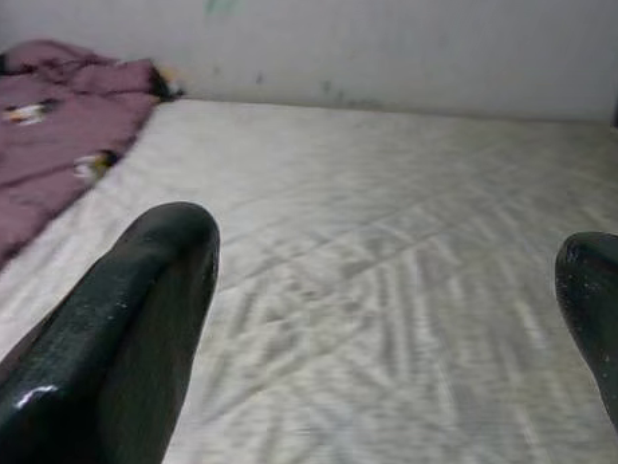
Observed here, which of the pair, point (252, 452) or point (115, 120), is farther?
point (115, 120)

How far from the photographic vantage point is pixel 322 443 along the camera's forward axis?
0.558m

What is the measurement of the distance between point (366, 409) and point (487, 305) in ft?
0.871

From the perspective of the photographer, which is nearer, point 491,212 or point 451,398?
point 451,398

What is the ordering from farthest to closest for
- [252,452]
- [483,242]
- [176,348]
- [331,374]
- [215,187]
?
1. [215,187]
2. [483,242]
3. [331,374]
4. [252,452]
5. [176,348]

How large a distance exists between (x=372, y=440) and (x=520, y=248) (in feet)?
1.588

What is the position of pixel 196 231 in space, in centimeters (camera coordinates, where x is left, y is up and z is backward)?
(1.9, 0.0, -9.4)

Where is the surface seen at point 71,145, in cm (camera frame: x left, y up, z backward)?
(47.0, 17.4, -112.0)

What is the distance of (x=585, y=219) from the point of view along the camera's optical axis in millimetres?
1000

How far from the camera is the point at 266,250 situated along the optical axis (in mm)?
865

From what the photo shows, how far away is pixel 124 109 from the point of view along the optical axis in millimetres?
1314

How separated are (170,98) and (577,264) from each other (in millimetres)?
1510

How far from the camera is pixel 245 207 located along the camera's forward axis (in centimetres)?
98.7

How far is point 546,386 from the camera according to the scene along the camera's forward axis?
0.627 meters

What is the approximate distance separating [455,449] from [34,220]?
715 millimetres

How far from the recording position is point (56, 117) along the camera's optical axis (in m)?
1.241

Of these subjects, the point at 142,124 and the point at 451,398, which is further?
the point at 142,124

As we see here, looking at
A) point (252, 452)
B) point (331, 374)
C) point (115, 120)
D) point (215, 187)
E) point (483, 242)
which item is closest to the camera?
point (252, 452)

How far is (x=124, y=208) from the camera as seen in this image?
3.174 feet

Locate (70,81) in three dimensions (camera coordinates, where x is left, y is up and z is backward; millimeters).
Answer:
(596, 380, -1403)

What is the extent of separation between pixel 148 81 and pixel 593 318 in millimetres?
1456

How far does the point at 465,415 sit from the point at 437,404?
3.2 cm

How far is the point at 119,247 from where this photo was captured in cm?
8.4
